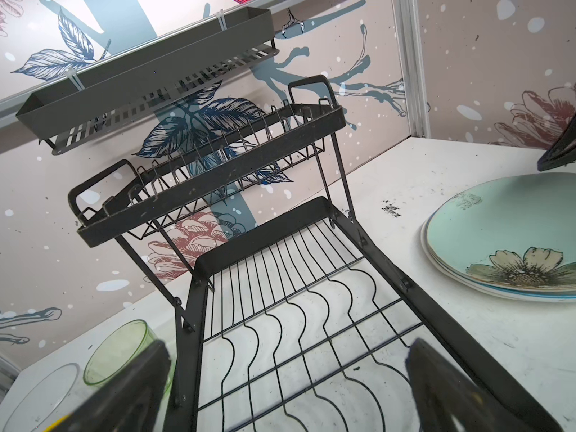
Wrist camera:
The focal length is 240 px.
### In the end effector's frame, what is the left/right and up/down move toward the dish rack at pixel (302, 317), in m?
0.027 metres to the right; 0.189 metres down

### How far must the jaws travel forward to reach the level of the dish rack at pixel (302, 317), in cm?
approx. 18.0 centimetres

